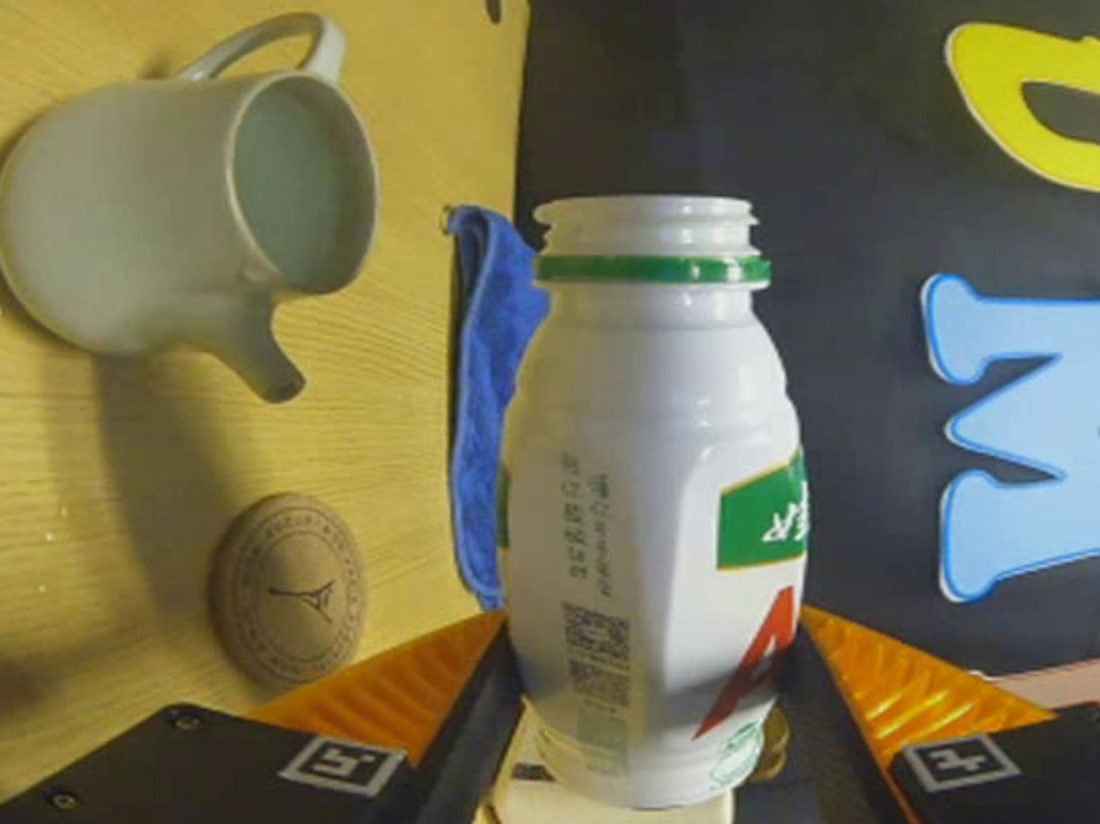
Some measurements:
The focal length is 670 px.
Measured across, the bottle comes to 51 mm.
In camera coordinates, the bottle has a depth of 98 mm.
